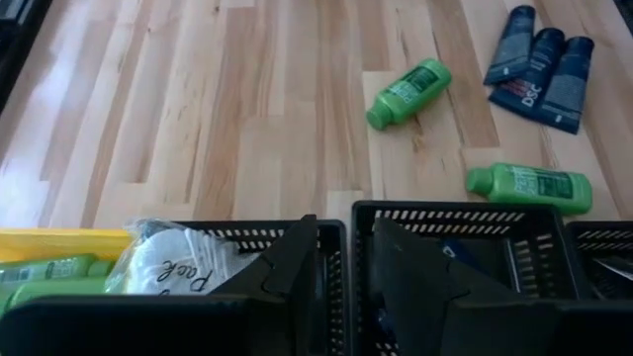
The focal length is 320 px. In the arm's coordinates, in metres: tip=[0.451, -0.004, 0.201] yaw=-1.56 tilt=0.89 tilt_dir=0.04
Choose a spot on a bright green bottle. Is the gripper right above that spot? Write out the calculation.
Bright green bottle: at (512, 183)
Spot straight below the gripper: (341, 303)
Offset right in the picture ≈ 0.153 m
Offset up in the picture ≈ 0.098 m
Picture right, in the arm's axes = (cos(yaw), sin(yaw)) = (cos(-1.56), sin(-1.56)) = (0.011, -1.000)
Picture up, in the arm's axes = (-sin(yaw), cos(yaw)) = (1.000, 0.011)
Move = offset right · picture right + offset up · picture up = 0.153 · (0.011, -1.000) + 0.098 · (1.000, 0.011) = (0.100, -0.152) m
New position = tip + move = (0.451, -0.004) + (0.100, -0.152) = (0.551, -0.156) m
Distance to move = √(0.100² + (-0.152)²) = 0.182 m
Lined up (within 0.02 m)? 0.182 ≥ 0.02, so no
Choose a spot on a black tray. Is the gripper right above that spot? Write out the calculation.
Black tray: at (512, 236)
Spot straight below the gripper: (341, 303)
Offset right in the picture ≈ 0.150 m
Offset up in the picture ≈ 0.057 m
Picture right, in the arm's axes = (cos(yaw), sin(yaw)) = (cos(-1.56), sin(-1.56)) = (0.011, -1.000)
Picture up, in the arm's axes = (-sin(yaw), cos(yaw)) = (1.000, 0.011)
Move = offset right · picture right + offset up · picture up = 0.150 · (0.011, -1.000) + 0.057 · (1.000, 0.011) = (0.059, -0.149) m
New position = tip + move = (0.451, -0.004) + (0.059, -0.149) = (0.510, -0.153) m
Distance to move = √(0.059² + (-0.149)²) = 0.160 m
Lined up (within 0.02 m)? 0.160 ≥ 0.02, so no
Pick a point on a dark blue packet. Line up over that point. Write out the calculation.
Dark blue packet: at (510, 60)
Spot straight below the gripper: (341, 303)
Offset right in the picture ≈ 0.189 m
Offset up in the picture ≈ 0.240 m
Picture right, in the arm's axes = (cos(yaw), sin(yaw)) = (cos(-1.56), sin(-1.56)) = (0.011, -1.000)
Picture up, in the arm's axes = (-sin(yaw), cos(yaw)) = (1.000, 0.011)
Move = offset right · picture right + offset up · picture up = 0.189 · (0.011, -1.000) + 0.240 · (1.000, 0.011) = (0.242, -0.186) m
New position = tip + move = (0.451, -0.004) + (0.242, -0.186) = (0.693, -0.190) m
Distance to move = √(0.242² + (-0.186)²) = 0.305 m
Lined up before moving (within 0.02 m)? 0.305 ≥ 0.02, so no
